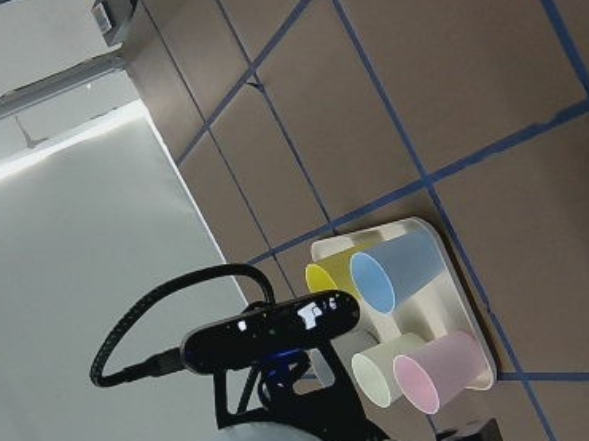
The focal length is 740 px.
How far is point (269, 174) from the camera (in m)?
1.116
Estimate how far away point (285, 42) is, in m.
0.903
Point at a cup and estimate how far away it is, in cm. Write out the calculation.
Position in the image: (432, 373)
Edge pixels: (403, 391), (482, 351)
Apparent size = √((482 - 403)² + (391 - 351)²) = 89 px
True size ≈ 10.3 cm
Distance = focal length × true size / apparent size = 740 × 10.3 / 89 = 85.6 cm
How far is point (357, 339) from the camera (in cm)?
107.9
